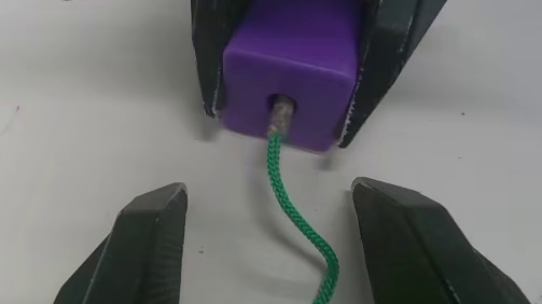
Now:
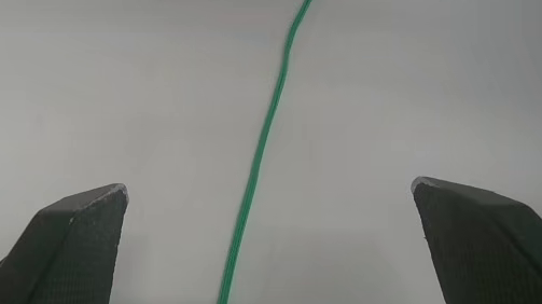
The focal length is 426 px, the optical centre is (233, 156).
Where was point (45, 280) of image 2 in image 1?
on the gripper
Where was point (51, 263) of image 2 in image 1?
on the gripper
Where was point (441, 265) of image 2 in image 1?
on the gripper
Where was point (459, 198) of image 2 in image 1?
on the gripper
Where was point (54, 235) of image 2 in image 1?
on the gripper
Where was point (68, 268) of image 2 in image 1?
on the gripper
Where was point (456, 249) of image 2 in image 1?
on the gripper
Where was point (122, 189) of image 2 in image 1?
on the gripper
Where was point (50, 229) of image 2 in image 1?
on the gripper
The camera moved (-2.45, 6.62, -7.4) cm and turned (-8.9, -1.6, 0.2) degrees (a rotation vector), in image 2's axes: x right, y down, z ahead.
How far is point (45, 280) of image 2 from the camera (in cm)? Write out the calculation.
In image 1: it moves with the camera, so can't triangulate
Depth by eye ≈ 6.2 cm
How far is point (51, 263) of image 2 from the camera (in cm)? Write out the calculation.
In image 1: it moves with the camera, so can't triangulate
Depth by eye ≈ 6.4 cm
